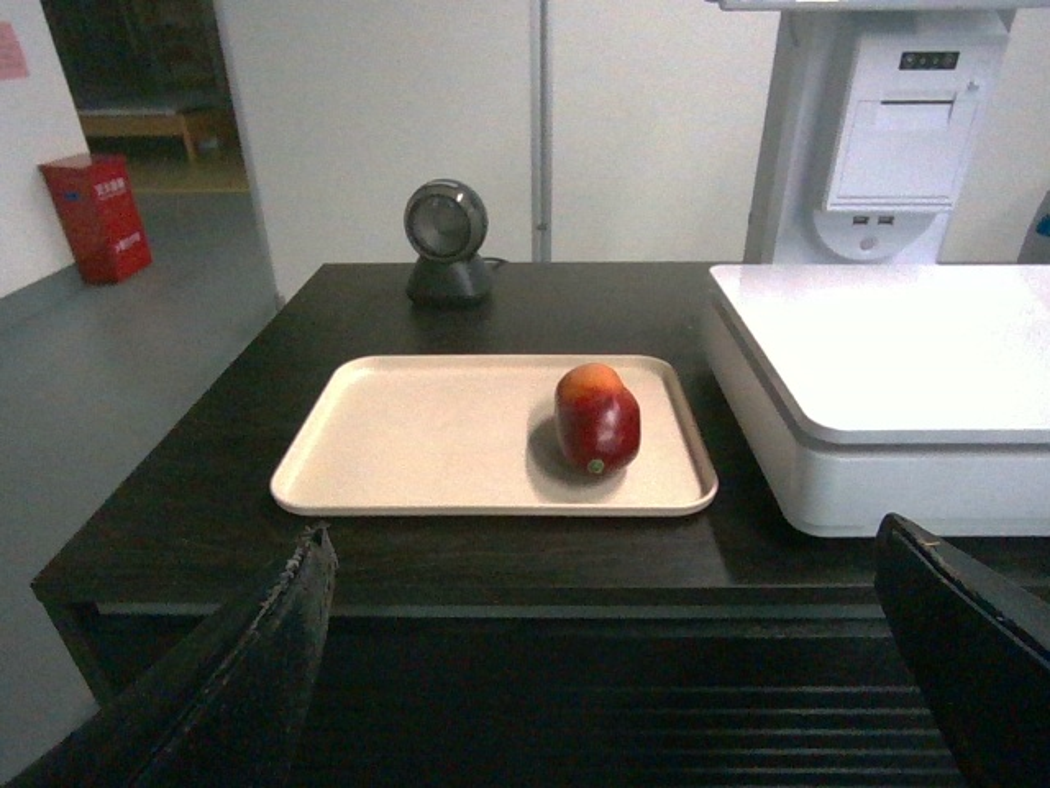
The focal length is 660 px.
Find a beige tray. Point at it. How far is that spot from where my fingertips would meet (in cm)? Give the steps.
Where the fingertips would meet: at (598, 557), depth ≈ 10.0 cm
Beige tray: at (406, 434), depth ≈ 51.7 cm
Ahead = object depth − fingertip depth = 51.7 − 10.0 = 41.7 cm
Right of the fingertips ≈ -11.5 cm
Down from the fingertips ≈ -0.3 cm
Straight-line distance = √(ahead² + right² + down²) = √(41.7² + (-11.5)² + (-0.3)²) = 43.3 cm
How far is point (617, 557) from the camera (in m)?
0.399
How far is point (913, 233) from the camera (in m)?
0.649
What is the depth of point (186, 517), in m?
0.433
